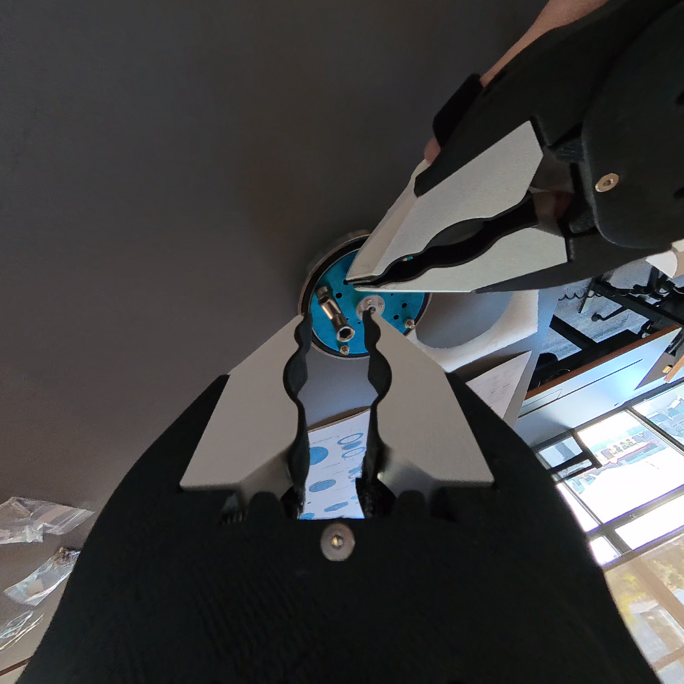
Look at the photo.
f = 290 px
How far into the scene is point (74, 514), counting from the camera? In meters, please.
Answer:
0.265 meters
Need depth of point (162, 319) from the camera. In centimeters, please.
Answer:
18.1 centimeters
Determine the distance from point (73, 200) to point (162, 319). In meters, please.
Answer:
0.071 meters
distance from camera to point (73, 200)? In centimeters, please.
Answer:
13.3 centimeters
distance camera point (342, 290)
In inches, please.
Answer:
7.0 inches
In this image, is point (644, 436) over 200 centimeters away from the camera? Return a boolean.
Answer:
True
